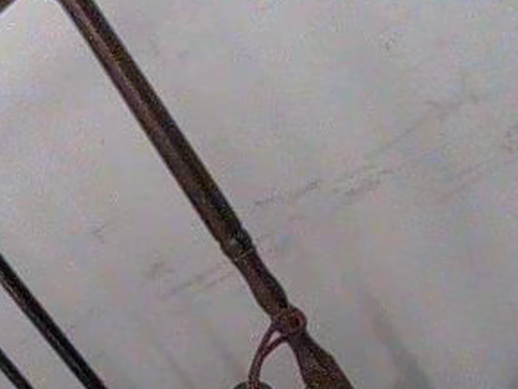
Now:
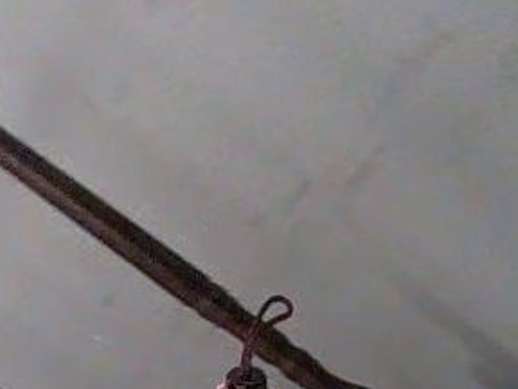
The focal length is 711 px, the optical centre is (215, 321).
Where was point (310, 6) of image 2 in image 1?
[374, 35]
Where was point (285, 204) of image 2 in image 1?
[290, 194]
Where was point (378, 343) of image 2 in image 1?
[322, 340]
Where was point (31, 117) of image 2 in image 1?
hidden
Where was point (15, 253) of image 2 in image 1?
[25, 161]
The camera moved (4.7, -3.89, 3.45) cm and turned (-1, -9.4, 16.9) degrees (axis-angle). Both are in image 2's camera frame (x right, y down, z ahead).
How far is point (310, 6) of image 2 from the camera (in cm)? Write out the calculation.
Same point in image 1: (374, 35)
Lens distortion: small
Corrected for the turn = (374, 35) rotated by (1, 9.4, -16.9) degrees = (403, -45)
Shift in x = 403 - 310 = 93 px
Pixels from centre = 403 - 215 = 188 px
Depth = (focal length × move right - pixels from centre × move ahead) / shift = (711 × 4.7 - 188 × 3.45) / 93 = (3341.7 - 648.6) / 93 = 2693.1 / 93 = 29.0 cm
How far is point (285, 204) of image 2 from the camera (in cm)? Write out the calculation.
Same point in image 1: (290, 194)
Lens distortion: small
Corrected for the turn = (290, 194) rotated by (1, 9.4, -16.9) degrees = (366, 143)
Shift in x = 366 - 285 = 81 px
Pixels from centre = 366 - 215 = 151 px
Depth = (focal length × move right - pixels from centre × move ahead) / shift = (711 × 4.7 - 151 × 3.45) / 81 = (3341.7 - 520.95) / 81 = 2820.75 / 81 = 34.8 cm
